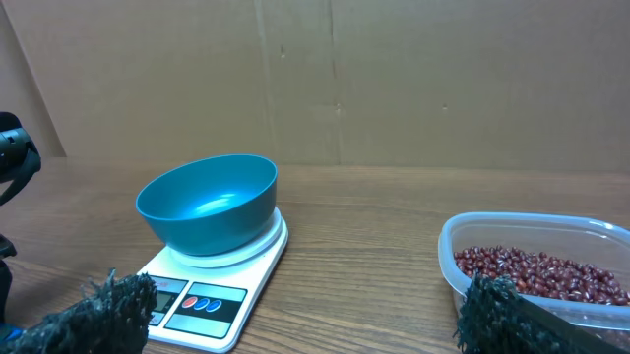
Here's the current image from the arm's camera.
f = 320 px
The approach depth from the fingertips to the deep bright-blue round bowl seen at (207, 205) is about 32.5 cm.
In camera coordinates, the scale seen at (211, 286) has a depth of 34.0 cm.
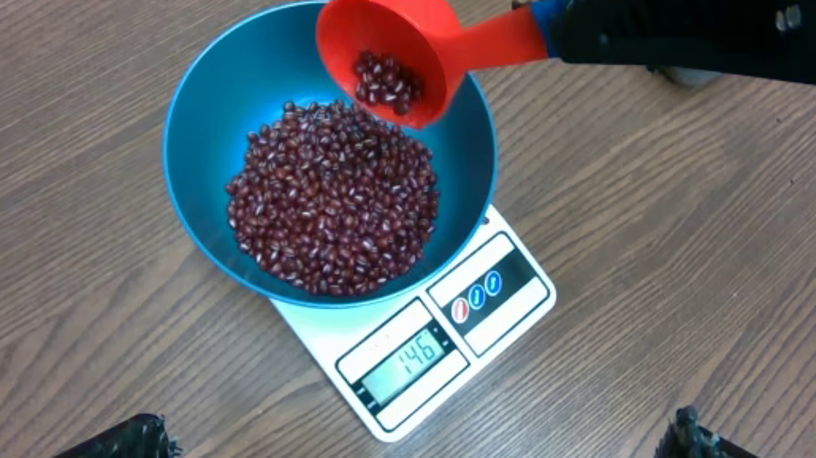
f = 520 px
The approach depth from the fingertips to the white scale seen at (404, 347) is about 19.6 cm.
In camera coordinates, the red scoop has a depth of 19.5 cm.
